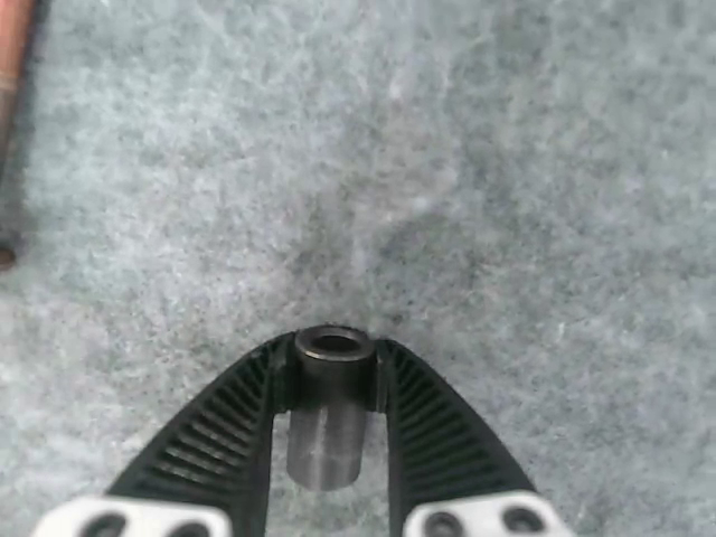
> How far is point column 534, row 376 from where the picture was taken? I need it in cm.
12.5 centimeters.
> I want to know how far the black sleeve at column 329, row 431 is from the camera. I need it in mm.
112 millimeters.
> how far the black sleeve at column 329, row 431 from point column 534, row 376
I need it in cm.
5.2 centimeters.
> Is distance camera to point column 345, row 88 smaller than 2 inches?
No.
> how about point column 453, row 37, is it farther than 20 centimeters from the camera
No.
